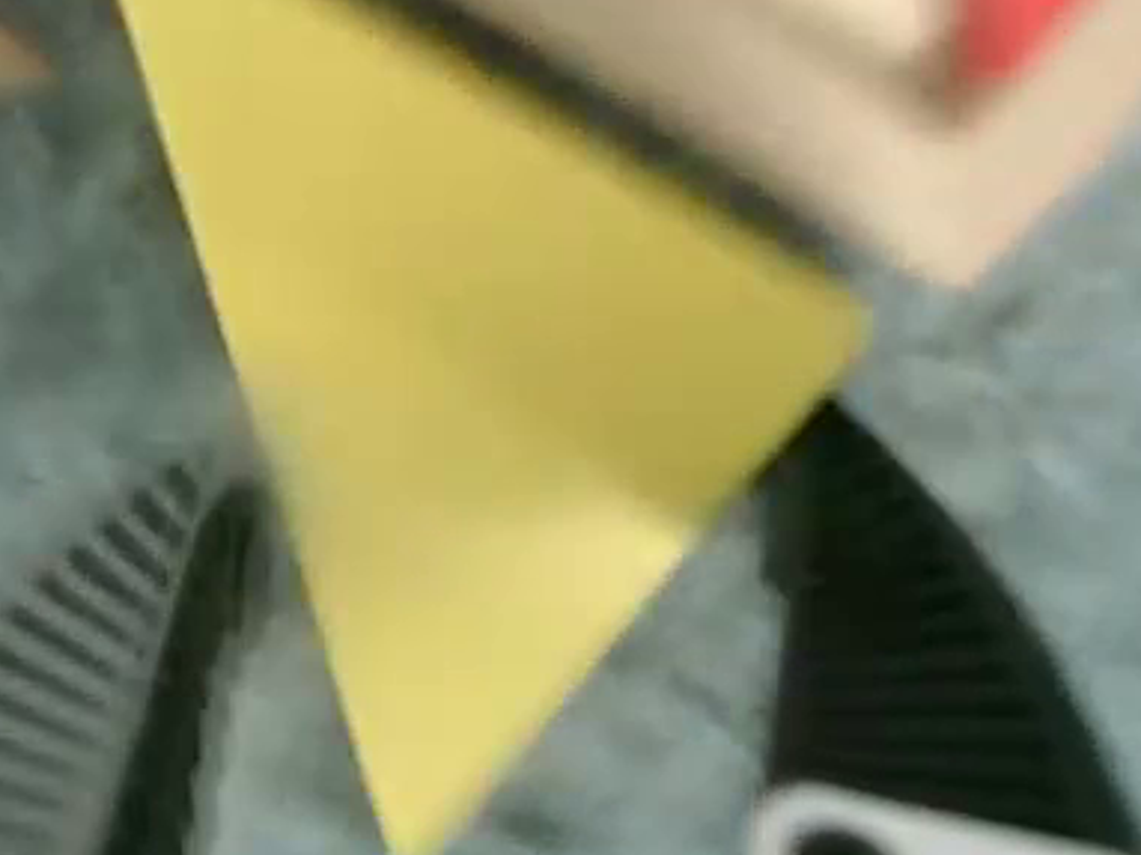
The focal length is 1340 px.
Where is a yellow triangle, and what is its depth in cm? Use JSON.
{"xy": [519, 358], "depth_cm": 11.0}
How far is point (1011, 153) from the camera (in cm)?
10.7
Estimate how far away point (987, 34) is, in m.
0.100
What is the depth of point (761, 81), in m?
0.107
